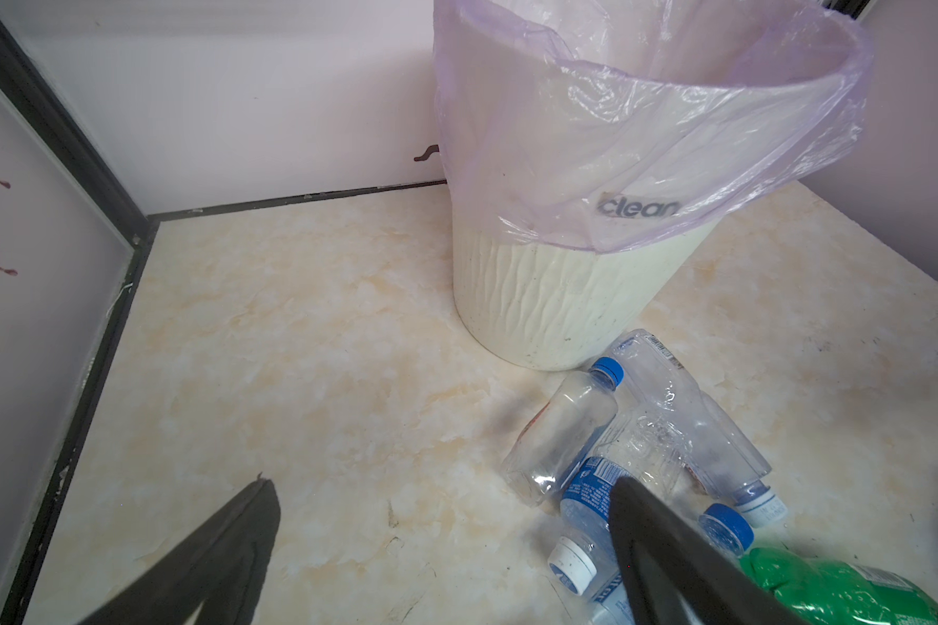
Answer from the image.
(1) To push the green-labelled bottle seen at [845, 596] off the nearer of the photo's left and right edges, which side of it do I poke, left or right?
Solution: Left
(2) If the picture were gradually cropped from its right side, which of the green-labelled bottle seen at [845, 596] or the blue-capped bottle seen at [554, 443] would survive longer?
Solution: The blue-capped bottle
